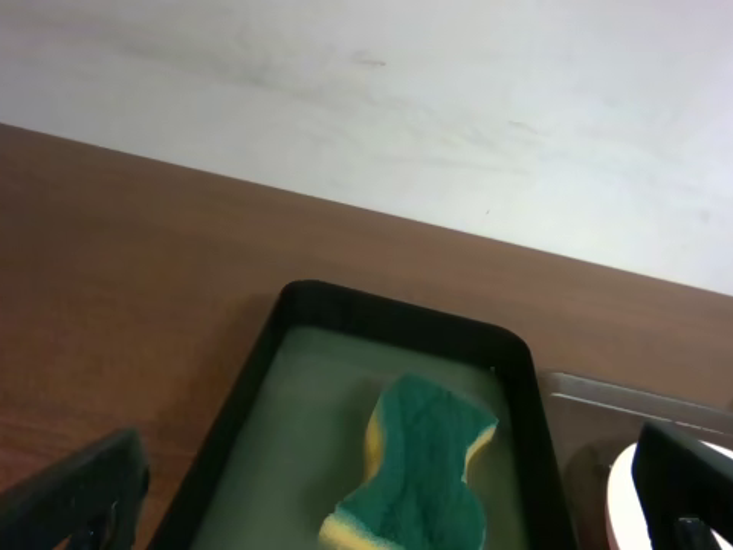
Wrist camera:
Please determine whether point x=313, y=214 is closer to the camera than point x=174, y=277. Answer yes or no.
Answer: no
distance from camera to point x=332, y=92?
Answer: 56.2 cm
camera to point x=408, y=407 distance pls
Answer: 30.0 cm
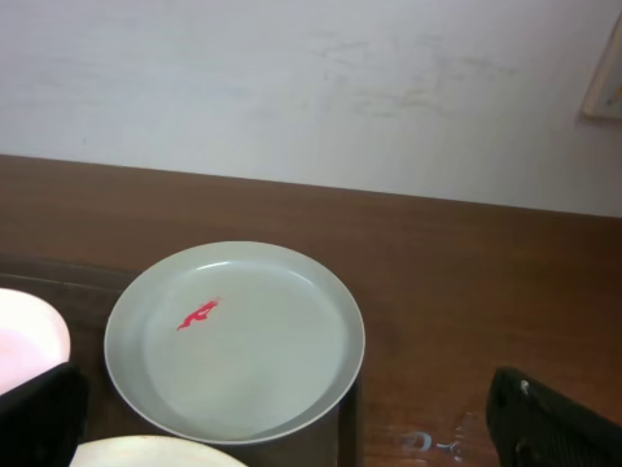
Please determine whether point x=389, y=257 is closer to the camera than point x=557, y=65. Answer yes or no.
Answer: yes
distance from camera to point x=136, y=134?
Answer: 60.2 cm
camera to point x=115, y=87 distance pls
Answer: 56.9 cm
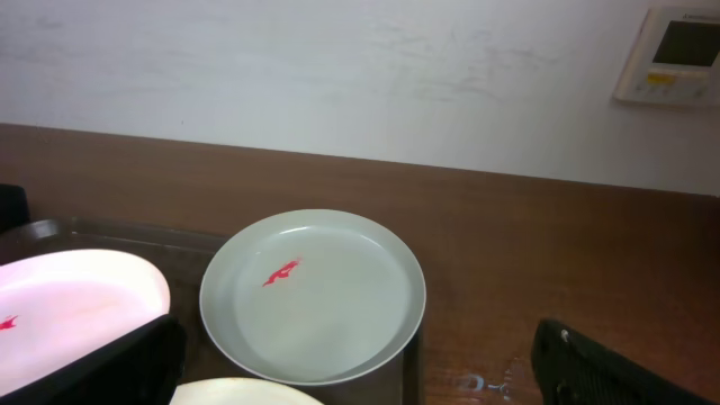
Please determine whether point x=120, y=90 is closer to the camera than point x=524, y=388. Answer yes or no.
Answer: no
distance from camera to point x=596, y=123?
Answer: 57.3 cm
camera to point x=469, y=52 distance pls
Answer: 54.2 cm
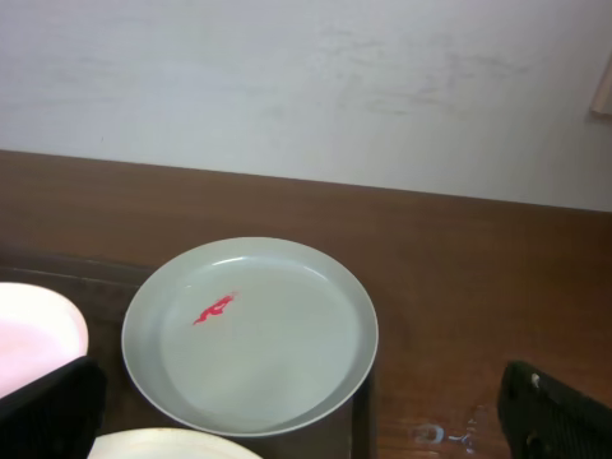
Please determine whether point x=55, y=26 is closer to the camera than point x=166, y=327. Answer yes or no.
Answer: no
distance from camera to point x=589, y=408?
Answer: 6.9 cm
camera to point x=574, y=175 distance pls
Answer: 60.2 cm
